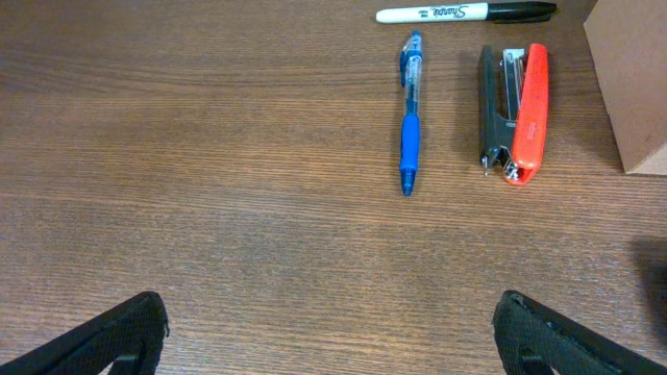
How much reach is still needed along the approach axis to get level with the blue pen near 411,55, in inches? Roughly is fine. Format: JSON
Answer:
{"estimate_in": 8}
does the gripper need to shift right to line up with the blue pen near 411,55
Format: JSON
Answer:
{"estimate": true}
